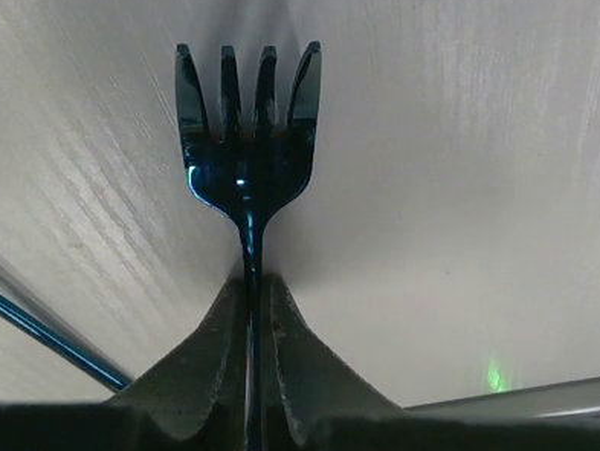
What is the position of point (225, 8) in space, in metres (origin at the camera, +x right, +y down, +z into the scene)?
(-0.011, -0.031, 0.084)

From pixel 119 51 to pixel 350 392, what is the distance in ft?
0.195

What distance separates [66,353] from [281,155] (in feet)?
0.305

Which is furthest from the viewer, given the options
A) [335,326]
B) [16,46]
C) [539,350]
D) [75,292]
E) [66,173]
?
[539,350]

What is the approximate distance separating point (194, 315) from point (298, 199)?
0.169ft

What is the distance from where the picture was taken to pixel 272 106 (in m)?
0.097

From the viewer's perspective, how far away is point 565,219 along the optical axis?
0.136m

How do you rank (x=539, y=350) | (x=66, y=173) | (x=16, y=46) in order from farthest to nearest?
(x=539, y=350), (x=66, y=173), (x=16, y=46)

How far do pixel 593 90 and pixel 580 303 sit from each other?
0.082 meters

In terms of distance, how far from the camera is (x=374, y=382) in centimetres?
20.1

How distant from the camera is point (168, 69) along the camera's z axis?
91 mm

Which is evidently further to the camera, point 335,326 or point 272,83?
point 335,326

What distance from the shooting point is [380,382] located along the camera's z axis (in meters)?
0.201

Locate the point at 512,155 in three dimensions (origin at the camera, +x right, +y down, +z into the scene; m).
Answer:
(0.041, -0.014, 0.117)

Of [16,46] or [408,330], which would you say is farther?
[408,330]

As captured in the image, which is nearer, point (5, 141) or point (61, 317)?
point (5, 141)

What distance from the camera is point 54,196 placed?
112 mm

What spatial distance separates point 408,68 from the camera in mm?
97

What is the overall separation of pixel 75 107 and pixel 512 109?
7.5 centimetres

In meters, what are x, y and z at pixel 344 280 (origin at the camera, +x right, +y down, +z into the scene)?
(0.011, 0.013, 0.147)

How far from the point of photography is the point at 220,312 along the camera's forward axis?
4.57 inches

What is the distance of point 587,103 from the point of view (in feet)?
0.352

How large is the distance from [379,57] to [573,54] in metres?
0.032
